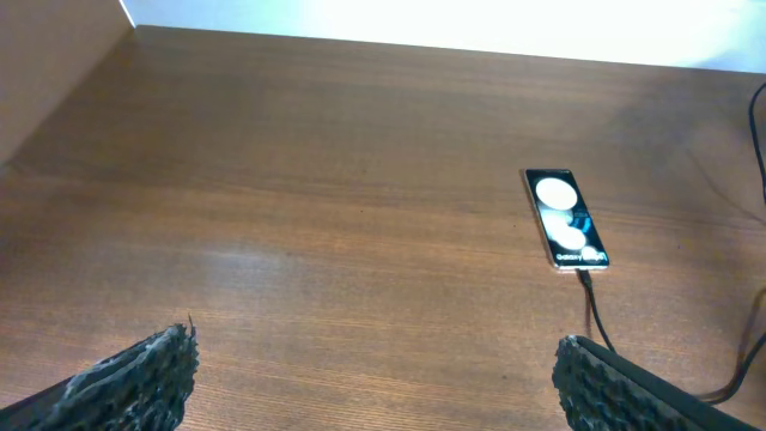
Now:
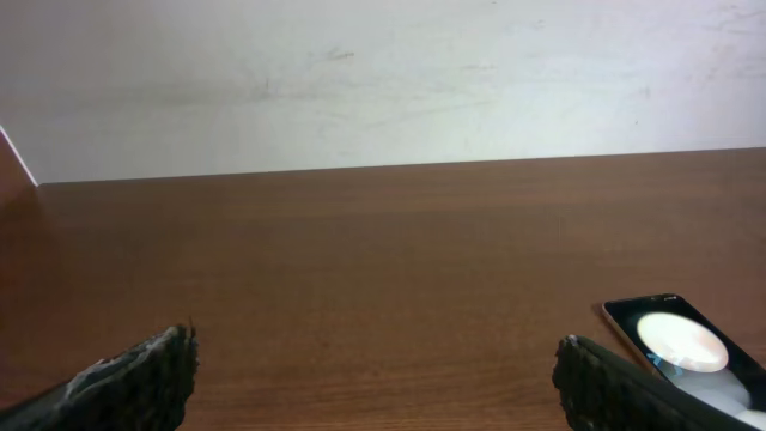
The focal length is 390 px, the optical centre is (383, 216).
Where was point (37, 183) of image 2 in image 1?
[134, 24]
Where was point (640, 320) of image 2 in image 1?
[541, 180]
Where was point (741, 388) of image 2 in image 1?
[571, 217]
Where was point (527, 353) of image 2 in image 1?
[472, 188]
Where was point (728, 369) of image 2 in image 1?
[571, 208]
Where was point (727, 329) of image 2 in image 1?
[585, 191]
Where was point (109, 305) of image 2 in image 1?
[230, 132]
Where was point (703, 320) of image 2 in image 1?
[574, 184]
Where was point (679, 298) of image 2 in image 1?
[569, 172]
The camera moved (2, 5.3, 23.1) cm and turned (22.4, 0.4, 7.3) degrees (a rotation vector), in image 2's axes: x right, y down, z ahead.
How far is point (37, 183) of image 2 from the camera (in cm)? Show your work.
Same point in image 1: (134, 24)
Lens distortion: small
Corrected for the turn = (134, 24) rotated by (-22.4, -0.4, -7.3) degrees = (141, 219)
Disparity in x = 141 − 37 = 104 px
Pixels from centre = 141 − 383 = -242 px
Depth = (focal length × move right − pixels from centre × move ahead) / disparity = (390 × 2 − (-242) × 23.1) / 104 = (780 − (-5590.2)) / 104 = 6370.2 / 104 = 61.3 cm
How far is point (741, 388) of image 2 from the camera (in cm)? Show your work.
Same point in image 1: (571, 217)
Lens distortion: small
Corrected for the turn = (571, 217) rotated by (-22.4, -0.4, -7.3) degrees = (589, 351)
Disparity in x = 589 − 741 = -152 px
Pixels from centre = 589 − 383 = 206 px
Depth = (focal length × move right − pixels from centre × move ahead) / disparity = (390 × 2 − 206 × 23.1) / (-152) = (780 − 4758.6) / (-152) = -3978.6 / (-152) = 26.2 cm
